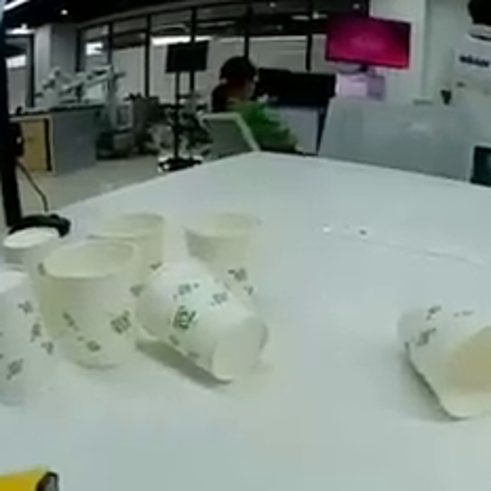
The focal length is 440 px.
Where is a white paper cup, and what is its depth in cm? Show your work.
Position in the image: (190, 310)
Edge pixels: (148, 280), (258, 355)
Size in pixels = √((258 - 148)² + (355 - 280)²) = 133 px
Physical size ≈ 10.1 cm
Depth = focal length · physical size / size in pixels = 440 · 10.1 / 133 = 33.4 cm
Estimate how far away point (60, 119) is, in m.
4.39
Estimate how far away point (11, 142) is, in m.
0.68
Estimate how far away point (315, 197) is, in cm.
86.2
